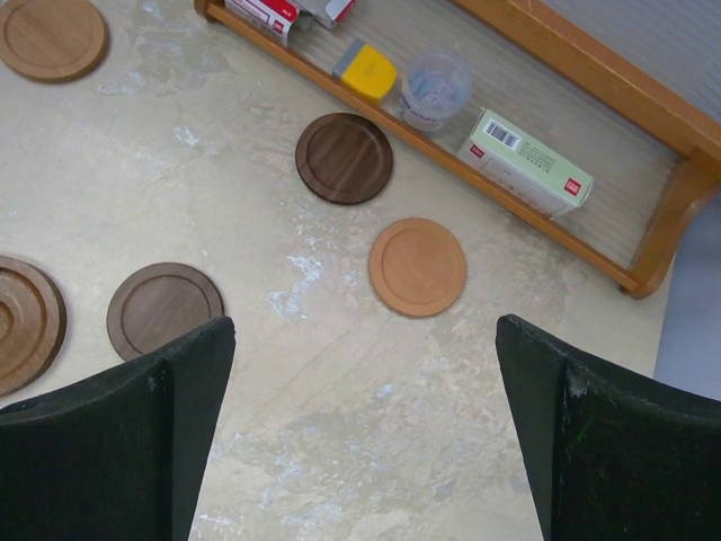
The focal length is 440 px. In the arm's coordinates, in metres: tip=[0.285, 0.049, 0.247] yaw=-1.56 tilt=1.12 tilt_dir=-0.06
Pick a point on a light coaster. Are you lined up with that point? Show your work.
Light coaster: pixel (418, 266)
Going straight down, the gripper lands at: (324, 356)
Error right in the image ≈ 0.083 m
Error up in the image ≈ 0.080 m
Image right, in the arm's axes = (cos(yaw), sin(yaw)) = (cos(-1.56), sin(-1.56)) = (0.011, -1.000)
Image up, in the arm's axes = (-sin(yaw), cos(yaw)) = (1.000, 0.011)
Move = error right · image right + error up · image up = 0.083 · (0.011, -1.000) + 0.080 · (1.000, 0.011) = (0.081, -0.082) m
Target = tip + move = (0.285, 0.049) + (0.081, -0.082) = (0.366, -0.033) m
Length of the move = √(0.081² + (-0.082)²) = 0.115 m
Lined up (within 0.02 m)? 0.115 ≥ 0.02, so no
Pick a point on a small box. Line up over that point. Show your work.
Small box: pixel (524, 160)
Going straight down, the gripper lands at: (324, 356)
Error right in the image ≈ 0.164 m
Error up in the image ≈ 0.162 m
Image right, in the arm's axes = (cos(yaw), sin(yaw)) = (cos(-1.56), sin(-1.56)) = (0.011, -1.000)
Image up, in the arm's axes = (-sin(yaw), cos(yaw)) = (1.000, 0.011)
Move = error right · image right + error up · image up = 0.164 · (0.011, -1.000) + 0.162 · (1.000, 0.011) = (0.164, -0.162) m
Target = tip + move = (0.285, 0.049) + (0.164, -0.162) = (0.449, -0.113) m
Length of the move = √(0.164² + (-0.162)²) = 0.231 m
Lined up before the move (within 0.02 m)? 0.231 ≥ 0.02, so no
